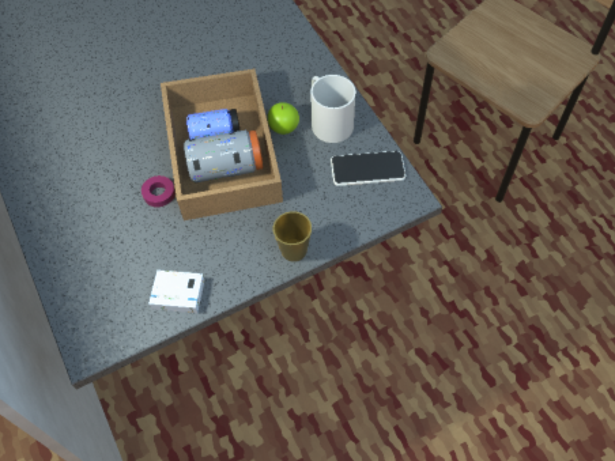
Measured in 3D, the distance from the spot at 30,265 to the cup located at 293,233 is 50 centimetres.
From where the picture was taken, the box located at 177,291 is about 133 centimetres away.
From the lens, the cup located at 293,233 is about 139 centimetres away.
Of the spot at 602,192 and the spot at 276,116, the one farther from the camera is the spot at 602,192.
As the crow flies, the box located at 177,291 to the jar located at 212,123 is 37 centimetres.
